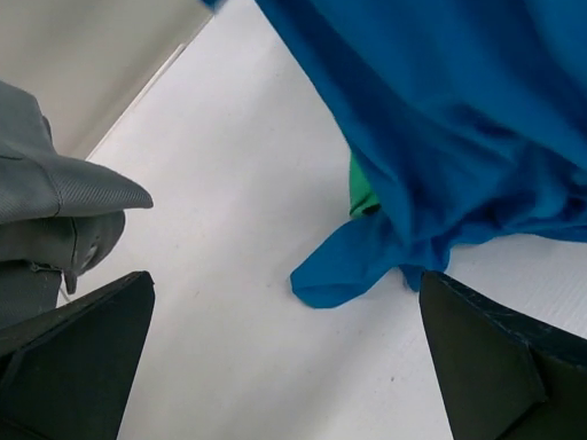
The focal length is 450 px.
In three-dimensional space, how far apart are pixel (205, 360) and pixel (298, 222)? Around 16.6 centimetres, point to point.
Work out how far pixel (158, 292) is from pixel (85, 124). Roughly 28.6 centimetres in a straight line.
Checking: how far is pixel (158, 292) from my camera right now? It's about 48.9 centimetres away.
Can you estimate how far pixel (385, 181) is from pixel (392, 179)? The distance is about 0.6 centimetres.
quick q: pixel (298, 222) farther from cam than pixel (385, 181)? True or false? True.
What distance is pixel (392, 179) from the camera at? The depth is 31.9 centimetres.
